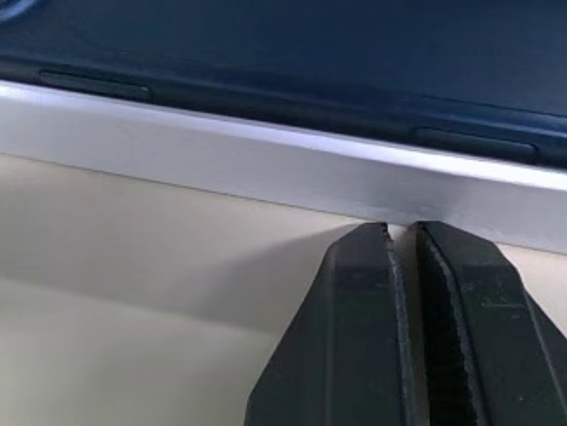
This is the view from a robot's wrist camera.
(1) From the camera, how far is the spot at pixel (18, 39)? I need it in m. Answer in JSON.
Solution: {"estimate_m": 0.105}
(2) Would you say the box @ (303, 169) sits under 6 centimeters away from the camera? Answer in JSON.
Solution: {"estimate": false}
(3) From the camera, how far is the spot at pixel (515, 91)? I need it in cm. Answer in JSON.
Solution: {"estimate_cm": 9.1}
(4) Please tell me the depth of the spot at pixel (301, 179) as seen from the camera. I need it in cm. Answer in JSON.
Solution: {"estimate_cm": 10.1}
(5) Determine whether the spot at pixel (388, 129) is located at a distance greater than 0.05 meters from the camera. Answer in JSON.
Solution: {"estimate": true}
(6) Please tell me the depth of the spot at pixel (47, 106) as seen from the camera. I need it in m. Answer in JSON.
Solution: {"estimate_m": 0.104}
